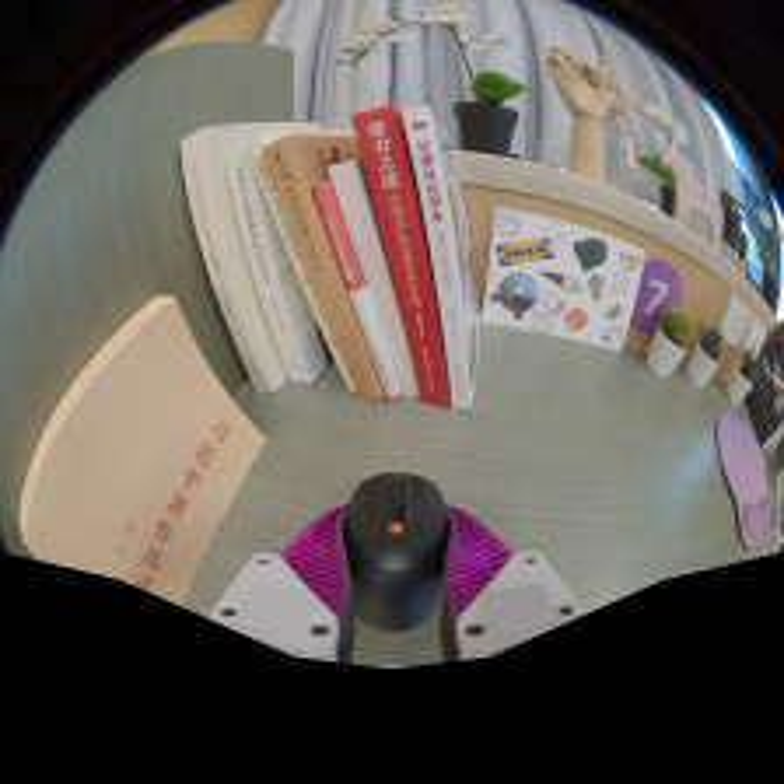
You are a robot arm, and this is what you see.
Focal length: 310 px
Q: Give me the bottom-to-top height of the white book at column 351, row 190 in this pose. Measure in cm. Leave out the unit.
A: 19.7
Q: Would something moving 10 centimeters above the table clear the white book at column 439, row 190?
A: No.
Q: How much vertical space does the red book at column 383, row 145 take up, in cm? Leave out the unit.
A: 22.6
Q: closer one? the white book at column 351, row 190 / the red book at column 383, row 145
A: red book
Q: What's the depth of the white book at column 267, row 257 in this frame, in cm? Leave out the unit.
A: 21.2
